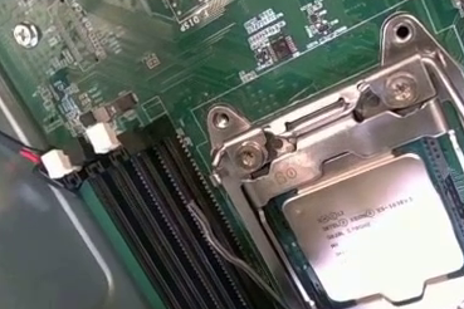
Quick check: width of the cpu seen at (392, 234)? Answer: To fit around the cpu seen at (392, 234), the fingers should spread 1.7 inches.
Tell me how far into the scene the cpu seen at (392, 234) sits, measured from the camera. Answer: The distance from the camera to the cpu seen at (392, 234) is 5.6 inches.
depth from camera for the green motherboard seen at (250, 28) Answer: From the lens, the green motherboard seen at (250, 28) is about 5.5 inches away.
